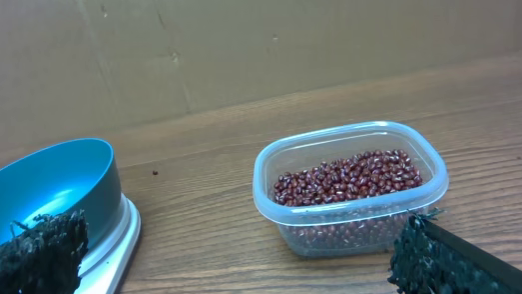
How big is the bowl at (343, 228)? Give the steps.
Real size ≈ 15.2 cm
Opposite edges: (255, 204), (448, 175)
Size in the image = sqrt((448 - 255)^2 + (204 - 175)^2) = 195 px
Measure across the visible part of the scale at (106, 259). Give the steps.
Real size ≈ 3.5 cm
Opposite edges: (98, 243), (130, 256)
Size in the image = sqrt((130 - 98)^2 + (256 - 243)^2) = 35 px
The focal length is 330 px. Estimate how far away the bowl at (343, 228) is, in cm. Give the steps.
Distance from the camera = focal length * real size / size in the image = 330 * 15.2 / 195 = 25.7 cm
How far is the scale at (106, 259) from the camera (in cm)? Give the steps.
Distance from the camera = focal length * real size / size in the image = 330 * 3.5 / 35 = 33.0 cm
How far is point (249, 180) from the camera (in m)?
0.41
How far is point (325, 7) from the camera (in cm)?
55.3
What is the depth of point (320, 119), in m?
0.51
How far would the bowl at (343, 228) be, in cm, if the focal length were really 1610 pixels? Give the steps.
Distance from the camera = focal length * real size / size in the image = 1610 * 15.2 / 195 = 125.5 cm
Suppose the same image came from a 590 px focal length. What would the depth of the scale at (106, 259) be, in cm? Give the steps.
Distance from the camera = focal length * real size / size in the image = 590 * 3.5 / 35 = 59.0 cm
